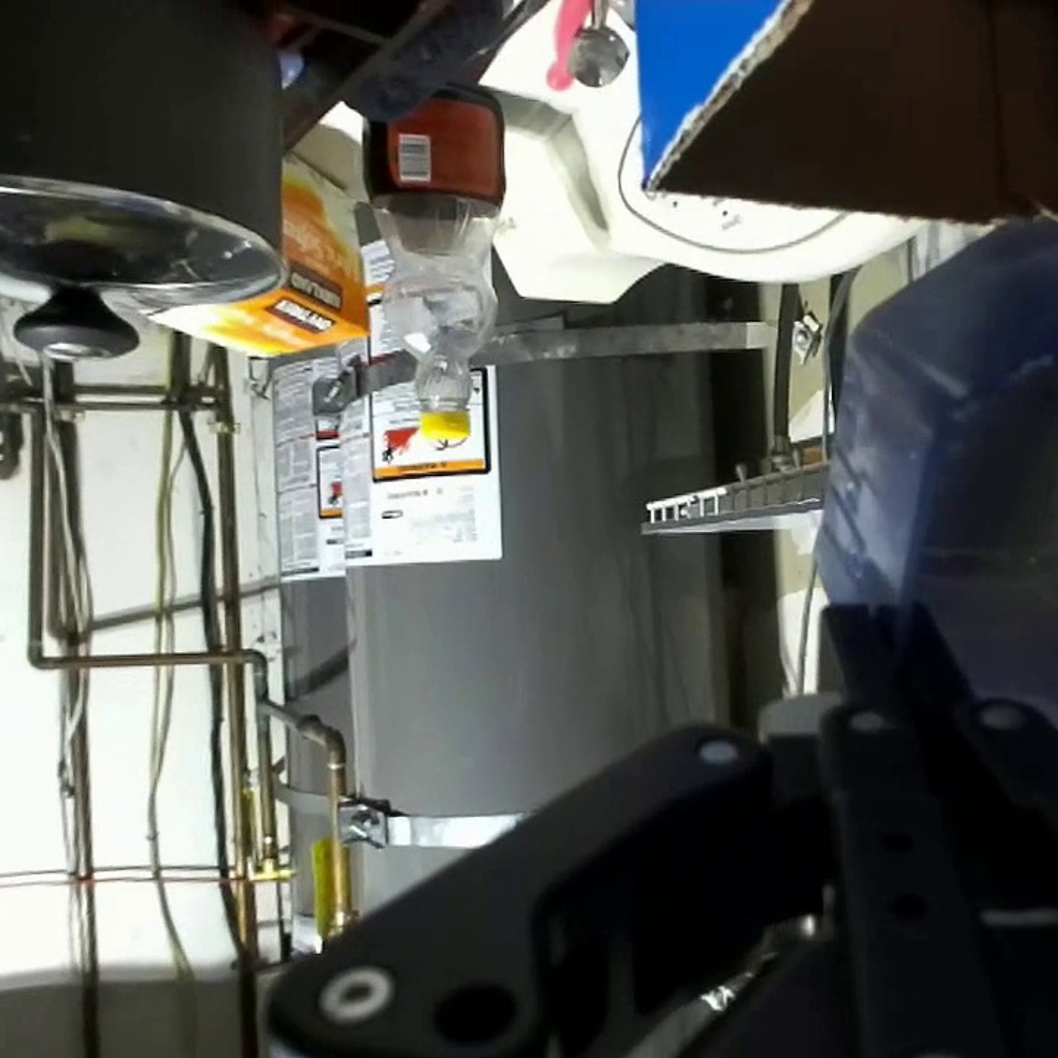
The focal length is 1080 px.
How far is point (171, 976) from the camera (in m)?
1.911
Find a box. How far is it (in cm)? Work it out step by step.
Location: (310, 313)
Endpoints: (241, 350), (353, 213)
Apparent size = √((353 − 241)² + (350 − 213)²) = 177 px
True size ≈ 15.2 cm
Distance from the camera = focal length × true size / apparent size = 1080 × 15.2 / 177 = 92.7 cm
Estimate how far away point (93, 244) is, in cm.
51.5
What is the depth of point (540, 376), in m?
1.199
